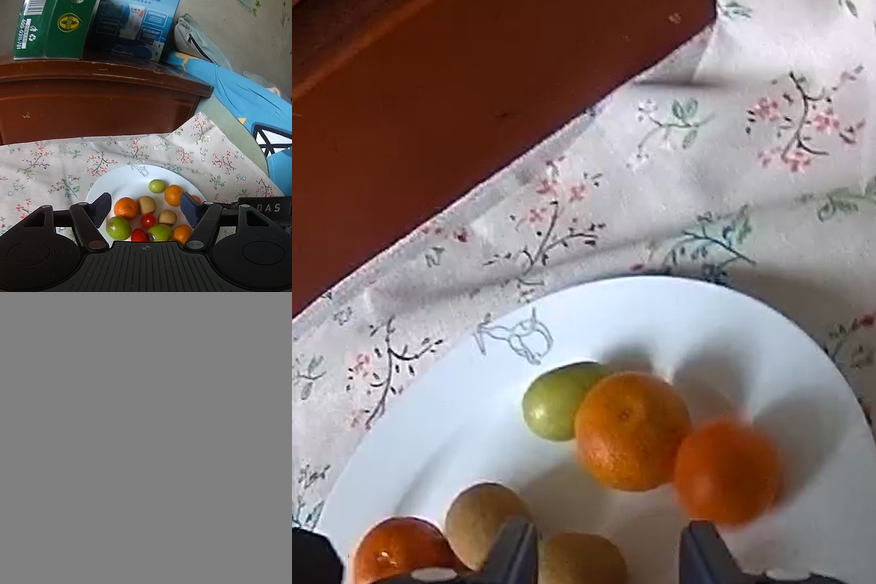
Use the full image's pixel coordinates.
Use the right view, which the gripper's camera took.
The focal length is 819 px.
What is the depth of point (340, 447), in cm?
33.3
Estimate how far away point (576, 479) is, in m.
0.256
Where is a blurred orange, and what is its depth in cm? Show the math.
Location: (727, 473)
Edge pixels: (676, 457), (784, 490)
Size in pixels = √((784 − 676)² + (490 − 457)²) = 113 px
Physical size ≈ 3.0 cm
Depth = focal length × physical size / size in pixels = 819 × 3.0 / 113 = 21.7 cm
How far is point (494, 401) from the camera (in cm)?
29.0
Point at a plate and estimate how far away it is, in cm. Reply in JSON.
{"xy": [434, 468], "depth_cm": 28.8}
